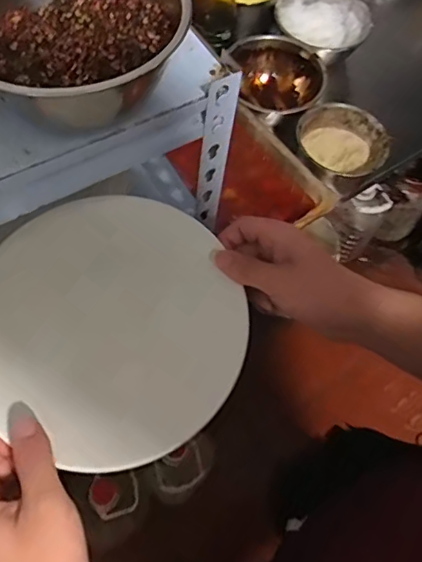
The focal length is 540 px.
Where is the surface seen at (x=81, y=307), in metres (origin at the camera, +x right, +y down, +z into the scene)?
(-0.108, 0.019, 0.453)

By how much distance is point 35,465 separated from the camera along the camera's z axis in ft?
1.214

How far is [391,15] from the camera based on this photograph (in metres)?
1.095

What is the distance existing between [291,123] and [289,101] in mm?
70

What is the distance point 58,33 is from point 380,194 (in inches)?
41.65

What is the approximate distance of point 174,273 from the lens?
46.2cm

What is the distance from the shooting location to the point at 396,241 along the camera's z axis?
160.3cm

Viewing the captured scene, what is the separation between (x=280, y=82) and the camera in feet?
2.958

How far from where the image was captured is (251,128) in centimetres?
77.8

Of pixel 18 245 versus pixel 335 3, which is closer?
pixel 18 245

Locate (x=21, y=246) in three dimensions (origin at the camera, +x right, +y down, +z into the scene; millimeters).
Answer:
(-160, -31, 448)

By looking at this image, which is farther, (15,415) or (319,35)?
(319,35)

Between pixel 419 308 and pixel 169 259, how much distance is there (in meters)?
0.203

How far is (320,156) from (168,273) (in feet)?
1.624

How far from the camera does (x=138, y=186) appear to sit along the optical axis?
2.086 feet

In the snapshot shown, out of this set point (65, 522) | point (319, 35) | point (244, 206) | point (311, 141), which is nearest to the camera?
point (65, 522)

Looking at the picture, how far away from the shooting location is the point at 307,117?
797 mm

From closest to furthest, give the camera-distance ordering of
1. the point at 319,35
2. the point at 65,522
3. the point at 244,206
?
the point at 65,522, the point at 244,206, the point at 319,35

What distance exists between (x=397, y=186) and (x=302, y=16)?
0.610 meters

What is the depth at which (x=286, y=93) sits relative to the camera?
2.979ft

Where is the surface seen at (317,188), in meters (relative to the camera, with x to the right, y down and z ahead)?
(0.151, -0.134, 0.757)

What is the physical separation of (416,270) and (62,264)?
59.03 inches

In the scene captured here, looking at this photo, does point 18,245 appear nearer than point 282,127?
Yes
